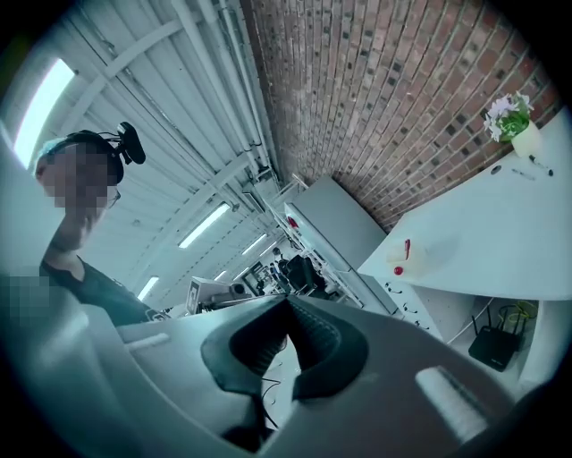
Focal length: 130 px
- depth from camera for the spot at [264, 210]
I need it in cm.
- 373.7 cm
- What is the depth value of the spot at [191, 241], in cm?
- 220.9 cm
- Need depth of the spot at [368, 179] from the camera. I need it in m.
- 0.990 m
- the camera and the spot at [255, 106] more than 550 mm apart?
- yep
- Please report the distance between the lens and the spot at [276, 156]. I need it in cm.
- 222.2 cm
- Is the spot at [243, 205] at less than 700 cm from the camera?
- yep
